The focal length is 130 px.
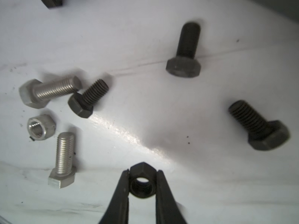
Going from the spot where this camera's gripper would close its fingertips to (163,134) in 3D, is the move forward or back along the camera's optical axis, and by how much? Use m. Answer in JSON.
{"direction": "forward", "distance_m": 0.024}

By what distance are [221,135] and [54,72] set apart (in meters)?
0.168

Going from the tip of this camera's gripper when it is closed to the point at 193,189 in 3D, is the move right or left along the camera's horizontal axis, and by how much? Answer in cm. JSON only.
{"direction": "right", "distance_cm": 5.0}

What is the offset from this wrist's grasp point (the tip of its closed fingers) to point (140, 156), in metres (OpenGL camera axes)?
(-0.002, 0.004, -0.033)

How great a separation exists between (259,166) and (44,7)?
0.233 metres

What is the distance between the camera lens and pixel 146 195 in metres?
0.090

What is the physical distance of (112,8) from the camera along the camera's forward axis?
0.099m

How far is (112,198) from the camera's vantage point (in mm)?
68

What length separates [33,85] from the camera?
0.108 metres

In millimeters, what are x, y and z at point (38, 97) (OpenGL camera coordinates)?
(-104, 12, -110)

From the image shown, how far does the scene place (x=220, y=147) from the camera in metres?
0.117

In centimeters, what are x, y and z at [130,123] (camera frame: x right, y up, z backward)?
(-1.9, -1.0, -12.2)

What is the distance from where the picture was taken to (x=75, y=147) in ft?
0.452

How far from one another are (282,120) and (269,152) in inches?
1.05

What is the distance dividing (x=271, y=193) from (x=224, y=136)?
0.063 metres

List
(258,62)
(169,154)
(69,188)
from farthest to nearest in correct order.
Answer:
1. (69,188)
2. (169,154)
3. (258,62)

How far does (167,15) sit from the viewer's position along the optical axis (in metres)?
0.096

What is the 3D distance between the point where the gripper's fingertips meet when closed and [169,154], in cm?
4.0

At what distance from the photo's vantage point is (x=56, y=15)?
0.106 m

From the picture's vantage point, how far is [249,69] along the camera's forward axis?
0.099m

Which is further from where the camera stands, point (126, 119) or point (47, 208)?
point (47, 208)

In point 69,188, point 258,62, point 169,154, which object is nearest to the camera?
point 258,62

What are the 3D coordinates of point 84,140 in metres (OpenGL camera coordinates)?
(-0.071, -0.029, -0.134)

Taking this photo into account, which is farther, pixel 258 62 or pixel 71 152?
pixel 71 152

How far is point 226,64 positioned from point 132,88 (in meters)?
0.078

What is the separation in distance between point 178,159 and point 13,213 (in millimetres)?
258

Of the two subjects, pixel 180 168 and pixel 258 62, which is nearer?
pixel 258 62
